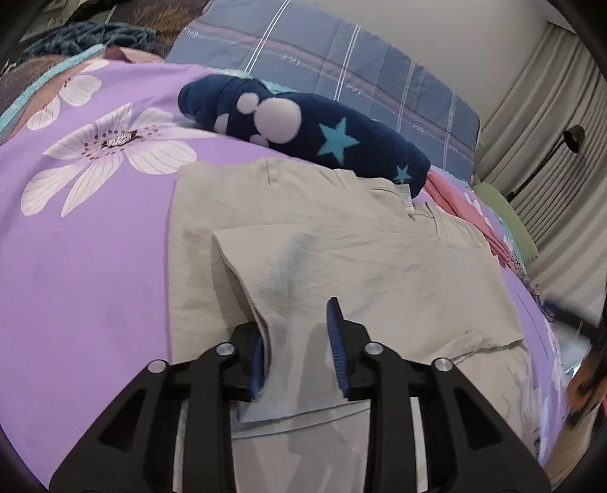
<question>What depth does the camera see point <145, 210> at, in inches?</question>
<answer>About 5 in.</answer>
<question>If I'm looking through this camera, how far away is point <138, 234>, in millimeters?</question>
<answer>It's 123 mm away.</answer>
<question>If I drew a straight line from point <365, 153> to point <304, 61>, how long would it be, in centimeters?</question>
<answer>Approximately 63 cm.</answer>
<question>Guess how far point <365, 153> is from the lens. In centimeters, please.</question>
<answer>Point <365, 153> sits about 27 cm away.</answer>
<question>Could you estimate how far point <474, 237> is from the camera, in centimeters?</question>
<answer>Roughly 32 cm from the viewpoint.</answer>
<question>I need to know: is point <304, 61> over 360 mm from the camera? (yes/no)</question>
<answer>yes</answer>
